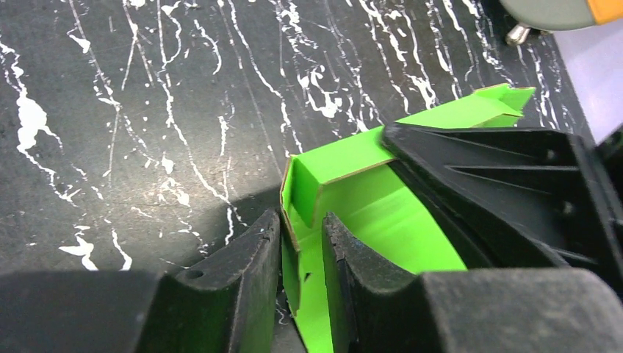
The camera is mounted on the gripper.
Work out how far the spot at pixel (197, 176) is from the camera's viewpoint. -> 19.7 cm.
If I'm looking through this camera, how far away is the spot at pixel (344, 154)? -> 15.3 cm.
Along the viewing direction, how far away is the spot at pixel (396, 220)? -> 21.7 cm.
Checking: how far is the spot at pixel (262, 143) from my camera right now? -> 22.4 cm.
